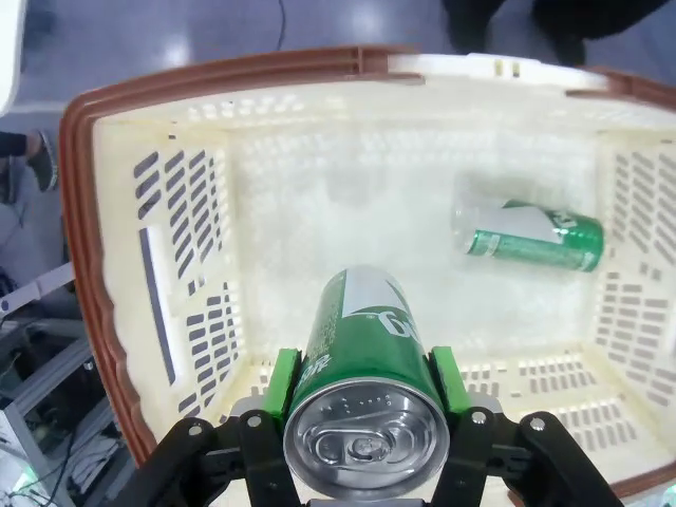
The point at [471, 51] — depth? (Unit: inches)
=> 40.6 inches
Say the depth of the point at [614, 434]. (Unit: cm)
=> 22.4 centimeters
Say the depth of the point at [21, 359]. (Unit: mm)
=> 1216 millimeters
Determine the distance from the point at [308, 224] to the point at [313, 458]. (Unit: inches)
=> 10.1 inches
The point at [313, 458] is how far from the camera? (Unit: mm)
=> 106 millimeters
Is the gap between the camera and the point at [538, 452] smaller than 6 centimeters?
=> Nope
